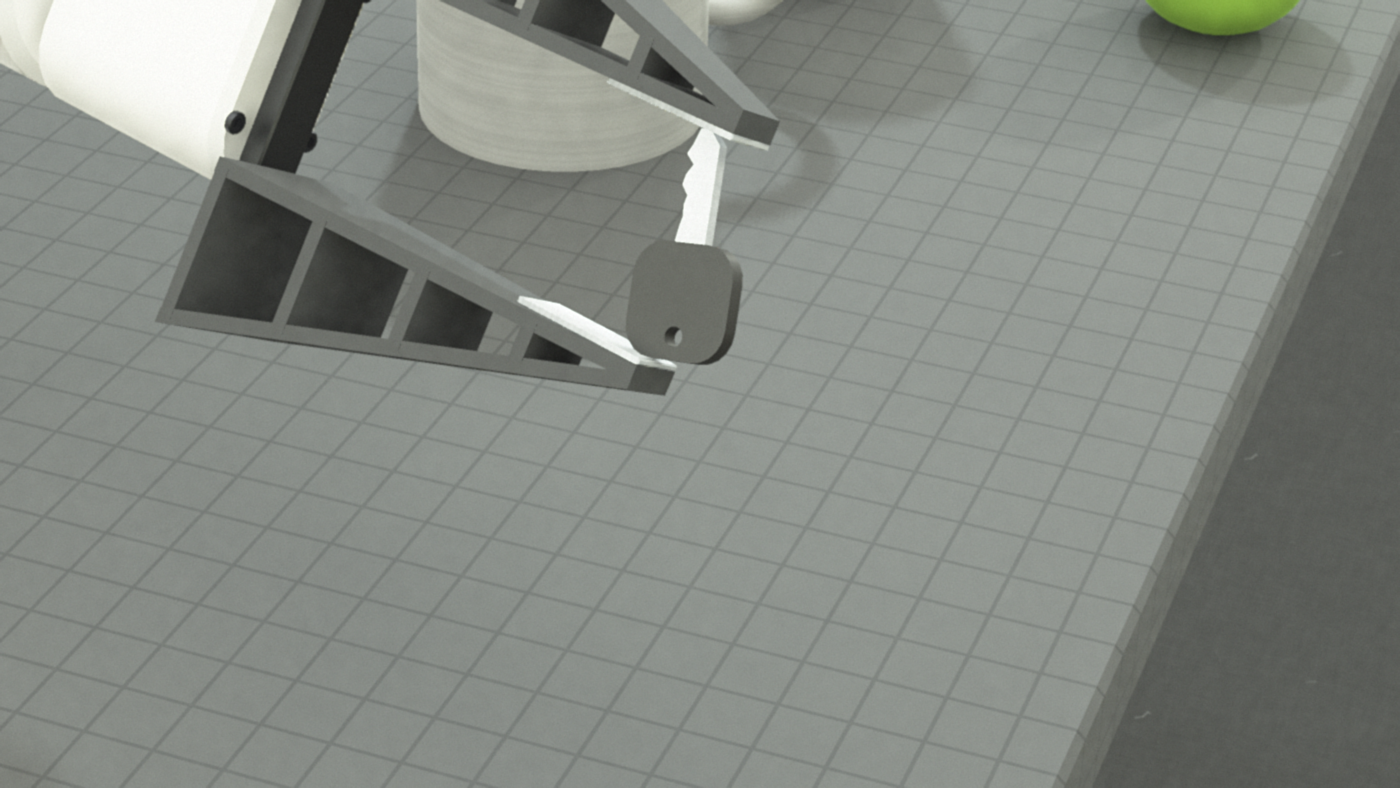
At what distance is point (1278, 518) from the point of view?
233.4 centimetres

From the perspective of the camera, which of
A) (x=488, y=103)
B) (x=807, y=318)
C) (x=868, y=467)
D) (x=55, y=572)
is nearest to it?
(x=55, y=572)

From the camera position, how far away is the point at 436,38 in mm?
873

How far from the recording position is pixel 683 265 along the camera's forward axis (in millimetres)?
578

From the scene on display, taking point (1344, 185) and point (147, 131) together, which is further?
point (1344, 185)

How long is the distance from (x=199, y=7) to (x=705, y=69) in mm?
119

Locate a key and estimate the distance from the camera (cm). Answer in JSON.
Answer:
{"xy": [688, 275], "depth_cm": 57.7}

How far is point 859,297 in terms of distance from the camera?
32.23 inches

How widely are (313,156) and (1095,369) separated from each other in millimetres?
239

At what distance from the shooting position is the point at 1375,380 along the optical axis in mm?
2511

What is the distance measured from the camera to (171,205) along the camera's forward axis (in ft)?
2.791

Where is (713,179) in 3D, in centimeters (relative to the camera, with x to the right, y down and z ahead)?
(0.3, -4.0, 57.7)

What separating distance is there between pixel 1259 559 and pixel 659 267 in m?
1.765

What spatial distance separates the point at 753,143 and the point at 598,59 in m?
0.034

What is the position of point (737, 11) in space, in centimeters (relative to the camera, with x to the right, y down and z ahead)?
(1.1, -11.3, 90.5)

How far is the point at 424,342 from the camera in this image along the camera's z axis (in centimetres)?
60.4

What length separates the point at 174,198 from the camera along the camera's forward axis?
2.803ft

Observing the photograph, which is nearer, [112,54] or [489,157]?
[112,54]
